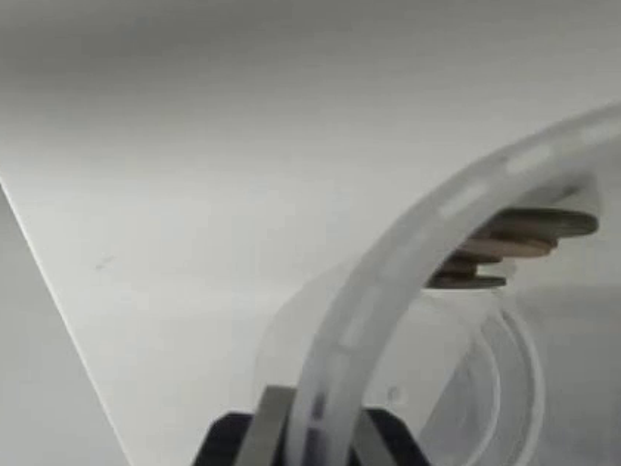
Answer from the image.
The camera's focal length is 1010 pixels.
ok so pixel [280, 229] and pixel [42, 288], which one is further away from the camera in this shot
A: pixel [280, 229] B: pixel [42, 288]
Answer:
B
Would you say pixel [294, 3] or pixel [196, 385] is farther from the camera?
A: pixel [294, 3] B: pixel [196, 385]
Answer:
B
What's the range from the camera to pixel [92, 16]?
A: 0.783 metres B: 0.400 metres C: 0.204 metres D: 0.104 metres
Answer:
B
